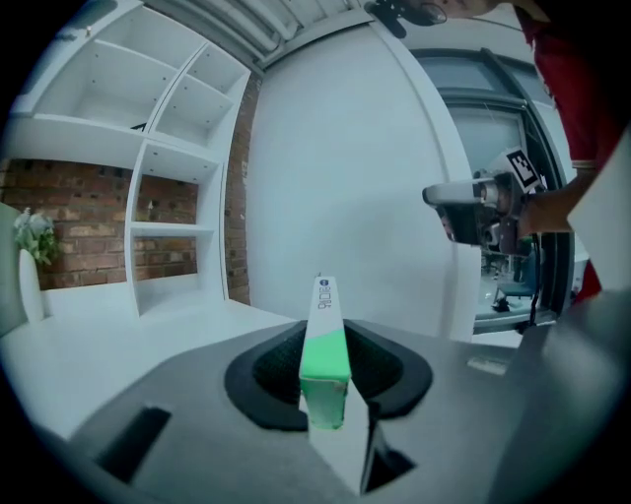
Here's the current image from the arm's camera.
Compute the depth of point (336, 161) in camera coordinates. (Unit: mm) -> approximately 594 millimeters
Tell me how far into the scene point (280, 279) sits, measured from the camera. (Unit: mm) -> approximately 759 millimeters
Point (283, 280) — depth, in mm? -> approximately 750 millimeters
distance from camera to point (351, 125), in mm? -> approximately 553 millimeters
